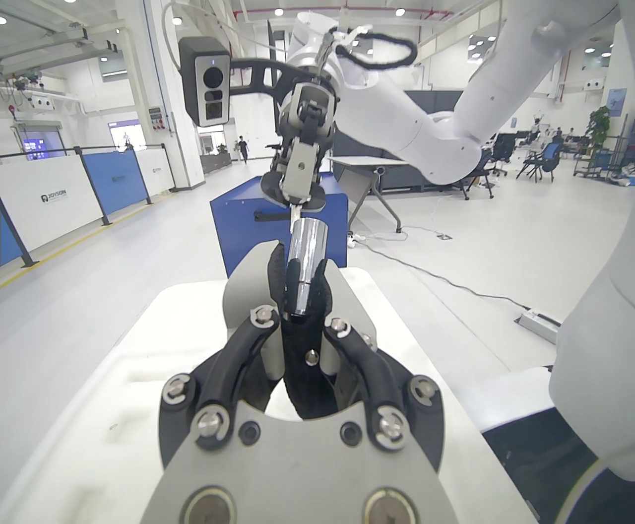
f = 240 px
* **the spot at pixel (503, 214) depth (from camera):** 9.8 feet.
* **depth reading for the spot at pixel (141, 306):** 5.3 feet.
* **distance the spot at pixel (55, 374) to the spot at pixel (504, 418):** 6.1 feet.
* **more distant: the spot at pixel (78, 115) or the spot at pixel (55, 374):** The spot at pixel (78, 115).
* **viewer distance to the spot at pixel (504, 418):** 1.7 feet.
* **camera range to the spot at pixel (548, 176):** 15.7 feet.
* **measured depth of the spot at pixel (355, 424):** 0.2 feet.
